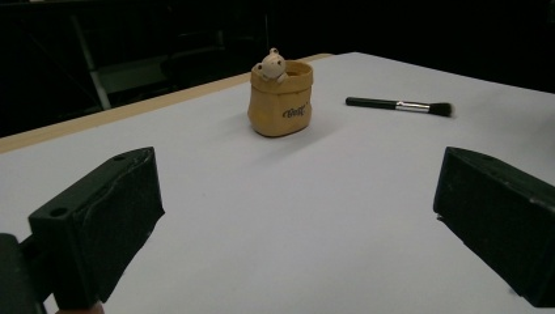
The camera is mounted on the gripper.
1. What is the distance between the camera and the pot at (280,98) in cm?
Approx. 33.8cm
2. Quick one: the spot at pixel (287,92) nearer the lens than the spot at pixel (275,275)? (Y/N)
N
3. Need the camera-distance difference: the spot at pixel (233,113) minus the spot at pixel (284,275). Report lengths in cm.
Approx. 22.6cm
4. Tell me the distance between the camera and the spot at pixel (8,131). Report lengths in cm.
Approx. 155.6cm
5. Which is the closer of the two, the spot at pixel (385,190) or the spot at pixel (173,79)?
The spot at pixel (385,190)
